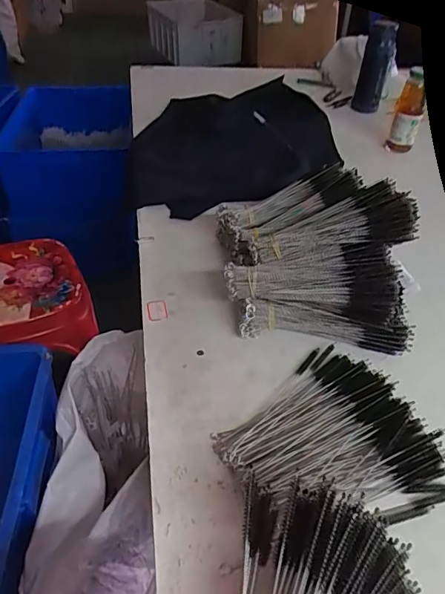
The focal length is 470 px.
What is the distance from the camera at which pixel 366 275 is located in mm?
542

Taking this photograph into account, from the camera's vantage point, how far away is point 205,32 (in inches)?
93.51

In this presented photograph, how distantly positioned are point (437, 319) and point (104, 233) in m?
1.106

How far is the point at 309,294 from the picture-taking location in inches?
21.88

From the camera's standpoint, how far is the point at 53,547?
625mm

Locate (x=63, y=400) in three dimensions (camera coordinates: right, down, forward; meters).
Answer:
(-0.239, 0.156, 0.712)

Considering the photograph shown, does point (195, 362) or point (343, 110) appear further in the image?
point (343, 110)

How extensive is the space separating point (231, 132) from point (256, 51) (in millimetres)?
1412

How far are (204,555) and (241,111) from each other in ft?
3.151

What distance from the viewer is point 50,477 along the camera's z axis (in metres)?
0.660

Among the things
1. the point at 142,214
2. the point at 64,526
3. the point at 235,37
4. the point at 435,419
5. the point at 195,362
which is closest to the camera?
the point at 435,419

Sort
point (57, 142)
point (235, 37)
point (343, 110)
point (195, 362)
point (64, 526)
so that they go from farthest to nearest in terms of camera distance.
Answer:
point (235, 37), point (57, 142), point (343, 110), point (64, 526), point (195, 362)

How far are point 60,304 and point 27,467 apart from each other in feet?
1.187

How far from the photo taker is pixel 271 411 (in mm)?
490

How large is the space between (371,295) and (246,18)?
2514 millimetres

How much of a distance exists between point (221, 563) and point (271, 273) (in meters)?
0.315

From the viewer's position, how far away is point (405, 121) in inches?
37.90

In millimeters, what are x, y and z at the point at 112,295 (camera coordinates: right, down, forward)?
(-371, -6, 1594)

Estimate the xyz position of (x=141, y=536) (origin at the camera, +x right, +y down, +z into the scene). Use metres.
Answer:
(-0.107, 0.315, 0.622)

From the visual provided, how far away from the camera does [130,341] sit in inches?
31.38

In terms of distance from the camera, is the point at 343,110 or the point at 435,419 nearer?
the point at 435,419

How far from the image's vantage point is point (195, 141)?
1.069 metres

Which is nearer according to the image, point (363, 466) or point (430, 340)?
point (363, 466)
